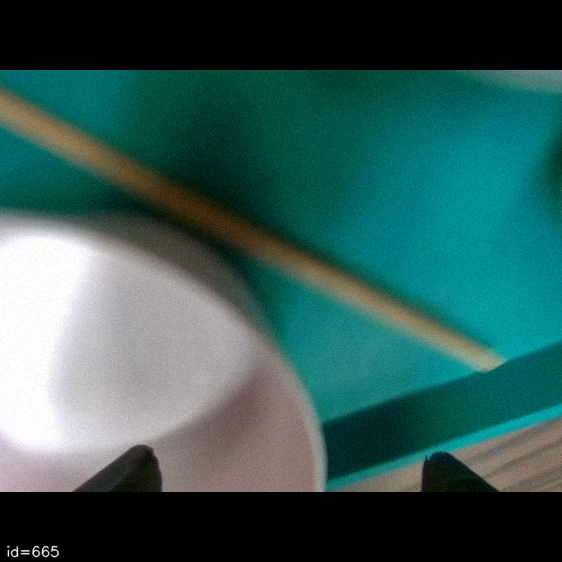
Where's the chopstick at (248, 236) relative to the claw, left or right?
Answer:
left
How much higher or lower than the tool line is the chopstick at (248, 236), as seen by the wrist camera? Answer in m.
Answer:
0.028 up
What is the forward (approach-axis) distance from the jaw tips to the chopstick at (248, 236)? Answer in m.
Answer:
0.059
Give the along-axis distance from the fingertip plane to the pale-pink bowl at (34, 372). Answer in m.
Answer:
0.053
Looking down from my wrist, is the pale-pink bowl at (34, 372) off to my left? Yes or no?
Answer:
Yes
